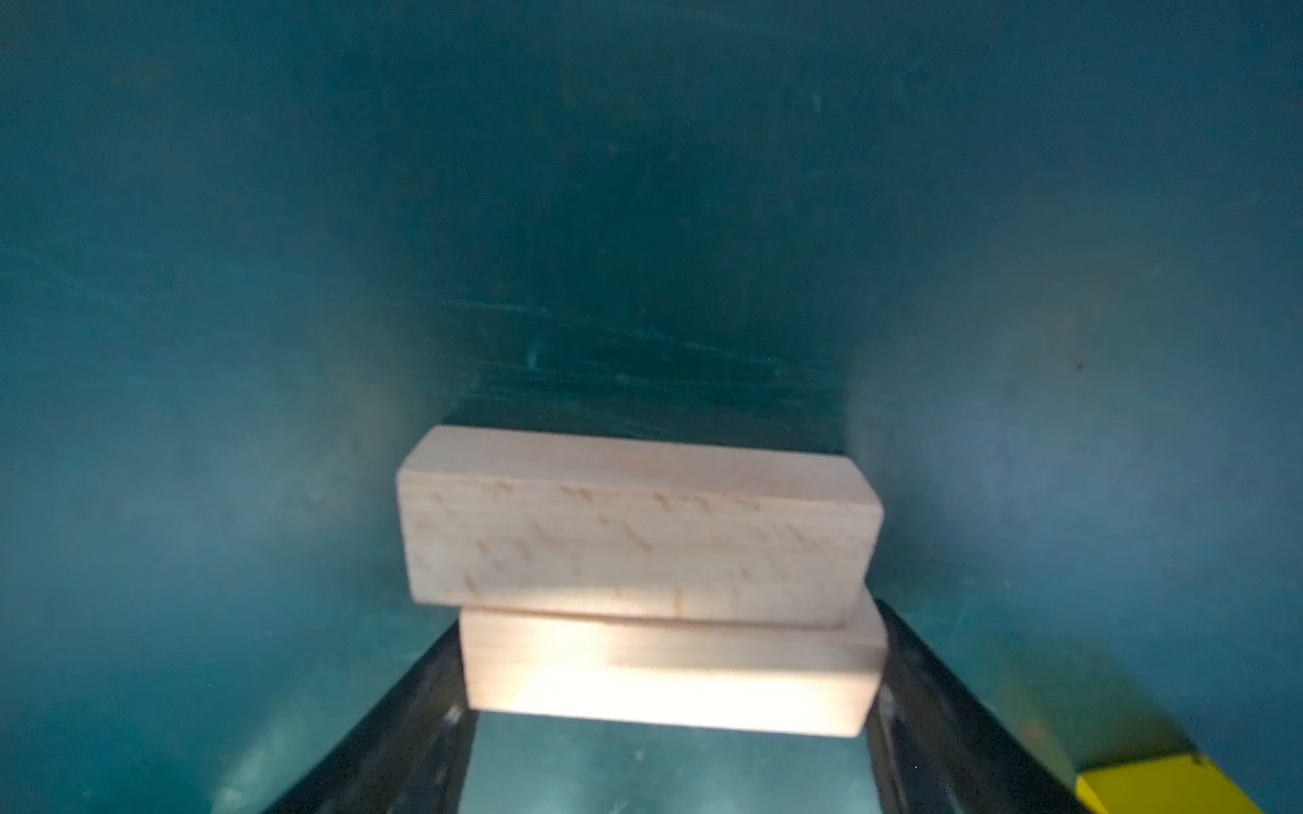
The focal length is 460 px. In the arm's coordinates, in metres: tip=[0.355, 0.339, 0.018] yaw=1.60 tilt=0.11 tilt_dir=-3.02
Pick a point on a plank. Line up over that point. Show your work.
Plank: at (558, 524)
Going straight down, the gripper lands at: (649, 636)
Offset right in the image ≈ -0.014 m
Offset up in the image ≈ 0.035 m
Image right, in the arm's axes = (cos(yaw), sin(yaw)) = (cos(1.60), sin(1.60)) = (-0.029, 1.000)
Image up, in the arm's axes = (-sin(yaw), cos(yaw)) = (-1.000, -0.029)
Move = offset right × image right + offset up × image up = -0.014 × (-0.029, 1.000) + 0.035 × (-1.000, -0.029) = (-0.035, -0.015) m
Target = tip + move = (0.355, 0.339) + (-0.035, -0.015) = (0.320, 0.324) m
Length of the move = √((-0.035)² + (-0.015)²) = 0.038 m
Lined up already (within 0.02 m)? 0.038 ≥ 0.02, so no
